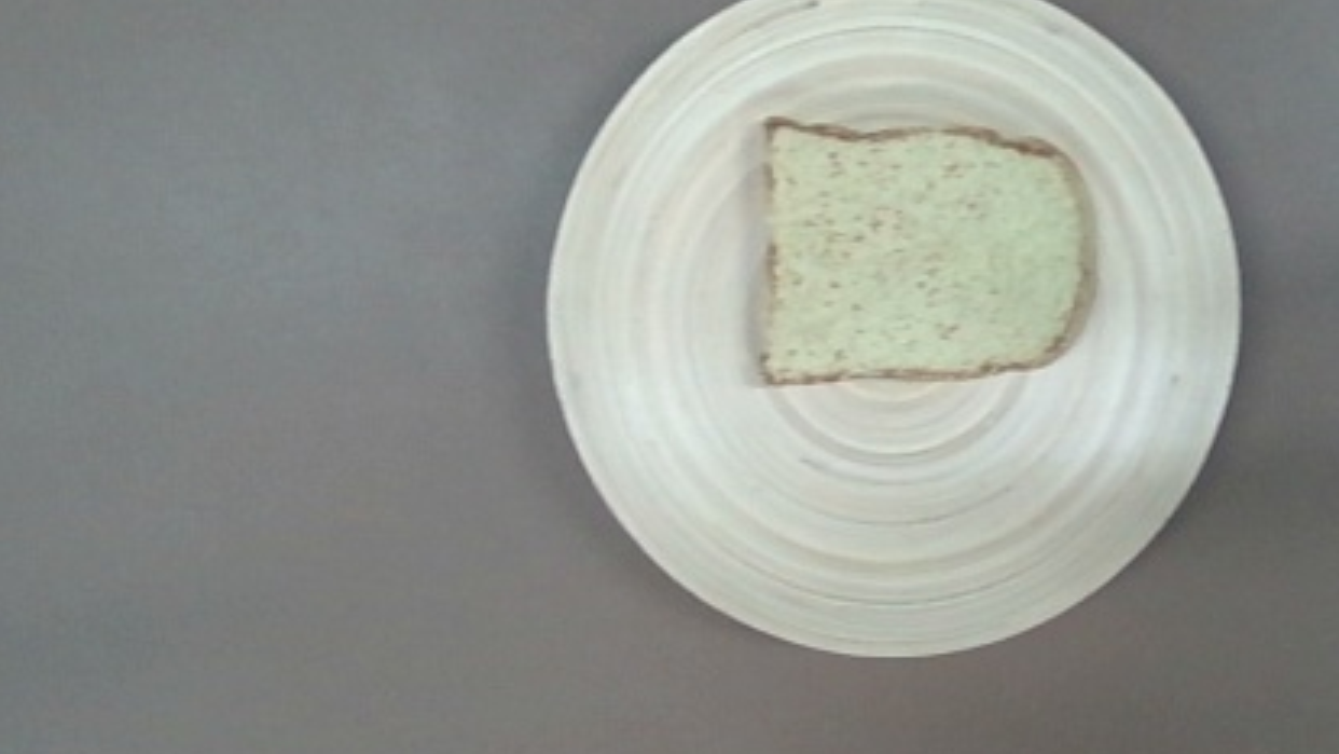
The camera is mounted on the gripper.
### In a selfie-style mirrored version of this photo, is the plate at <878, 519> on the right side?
No.

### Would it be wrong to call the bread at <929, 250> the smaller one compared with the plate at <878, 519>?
No.

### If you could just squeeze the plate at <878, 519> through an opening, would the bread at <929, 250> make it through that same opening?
Yes.

